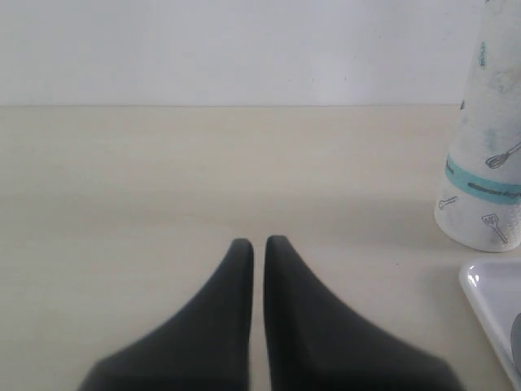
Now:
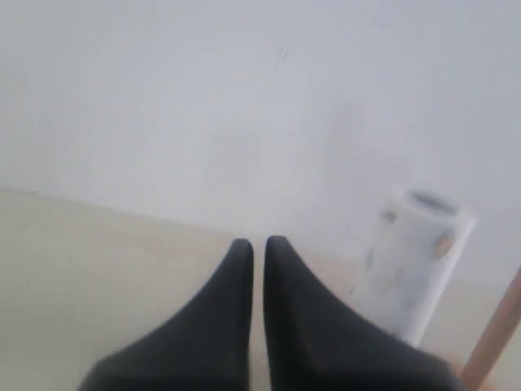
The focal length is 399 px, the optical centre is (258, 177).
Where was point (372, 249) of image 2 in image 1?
[487, 39]
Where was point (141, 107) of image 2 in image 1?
out of view
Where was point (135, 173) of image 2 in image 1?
[186, 56]
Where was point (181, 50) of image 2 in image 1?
out of view
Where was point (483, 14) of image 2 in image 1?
out of view
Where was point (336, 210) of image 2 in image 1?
[421, 44]
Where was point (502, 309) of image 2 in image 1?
out of view
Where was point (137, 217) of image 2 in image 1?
[201, 104]
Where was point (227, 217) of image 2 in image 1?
[294, 83]
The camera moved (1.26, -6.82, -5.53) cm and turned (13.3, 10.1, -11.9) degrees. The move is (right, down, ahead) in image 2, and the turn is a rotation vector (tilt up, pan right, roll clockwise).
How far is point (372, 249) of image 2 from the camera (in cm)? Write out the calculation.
In image 1: (487, 39)
Lens distortion: small
With the camera's turn undone = (487, 39) rotated by (-13.3, -10.1, 11.9) degrees = (406, 180)
Disparity in y = 180 - 249 = -69 px
Pixels from centre = 180 - 177 = 3 px
Depth = (focal length · move down - pixels from centre · move ahead) / disparity = (399 · (-6.82) - 3 · (-5.53)) / (-69) = (-2721.18 - (-16.59)) / (-69) = -2704.59 / (-69) = 39.2 cm
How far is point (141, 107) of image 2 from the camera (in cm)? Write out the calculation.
In image 1: out of view, so can't triangulate
Depth ≈ 65.1 cm
